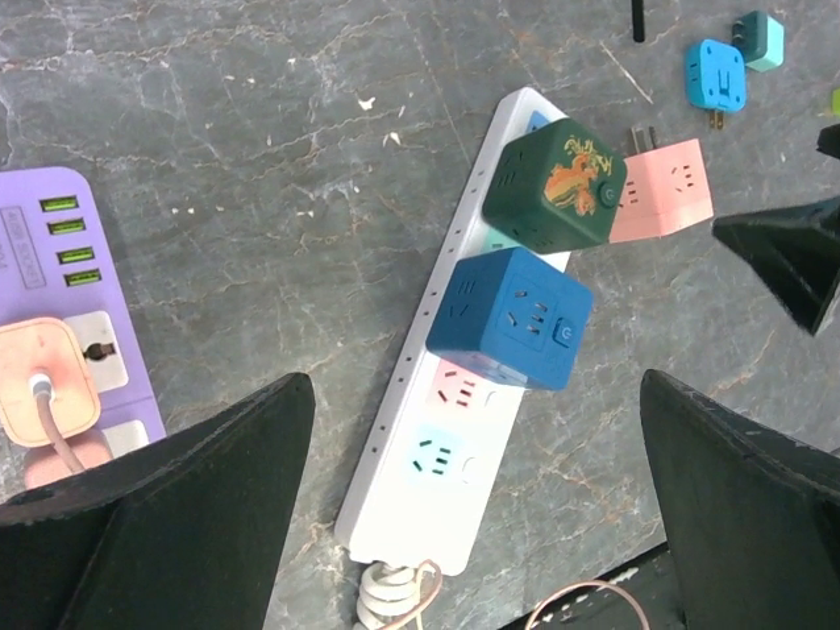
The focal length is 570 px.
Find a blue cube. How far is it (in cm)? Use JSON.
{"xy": [512, 310], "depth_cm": 28.4}
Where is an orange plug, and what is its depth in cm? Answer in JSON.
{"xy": [32, 347], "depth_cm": 19.0}
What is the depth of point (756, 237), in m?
0.285
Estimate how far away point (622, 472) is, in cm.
45.1
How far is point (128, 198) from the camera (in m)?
0.270
